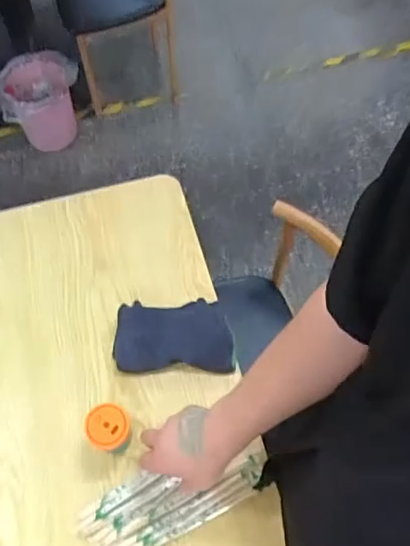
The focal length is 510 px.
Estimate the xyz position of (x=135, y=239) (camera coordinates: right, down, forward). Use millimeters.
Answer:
(-123, -58, 893)

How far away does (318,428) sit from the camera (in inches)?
18.62

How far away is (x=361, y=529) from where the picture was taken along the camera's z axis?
341mm

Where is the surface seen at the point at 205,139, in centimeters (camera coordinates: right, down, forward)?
(-0.1, -45.9, 179.2)

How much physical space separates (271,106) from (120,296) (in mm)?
1253

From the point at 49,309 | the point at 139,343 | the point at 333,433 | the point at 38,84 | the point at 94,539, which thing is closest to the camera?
the point at 333,433

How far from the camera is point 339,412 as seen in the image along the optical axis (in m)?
0.419

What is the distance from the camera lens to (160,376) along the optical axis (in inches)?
29.39

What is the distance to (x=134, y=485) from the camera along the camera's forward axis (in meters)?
0.668

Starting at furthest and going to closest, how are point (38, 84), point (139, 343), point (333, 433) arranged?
1. point (38, 84)
2. point (139, 343)
3. point (333, 433)

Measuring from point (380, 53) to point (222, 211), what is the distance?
3.033ft

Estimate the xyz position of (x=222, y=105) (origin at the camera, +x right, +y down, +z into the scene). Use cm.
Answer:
(5.7, -60.0, 188.4)

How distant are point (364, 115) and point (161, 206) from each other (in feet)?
3.906

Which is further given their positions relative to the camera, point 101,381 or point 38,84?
point 38,84

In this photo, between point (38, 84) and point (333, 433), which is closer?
point (333, 433)

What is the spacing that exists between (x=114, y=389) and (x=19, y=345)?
16.5cm

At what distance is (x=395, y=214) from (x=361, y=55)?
6.162 ft

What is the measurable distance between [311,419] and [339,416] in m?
0.088

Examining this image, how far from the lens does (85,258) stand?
87.0 centimetres

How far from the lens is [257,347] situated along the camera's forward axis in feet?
3.573

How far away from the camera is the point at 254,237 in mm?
1679

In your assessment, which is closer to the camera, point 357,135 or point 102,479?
point 102,479

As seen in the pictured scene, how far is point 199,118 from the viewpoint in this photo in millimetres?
1826
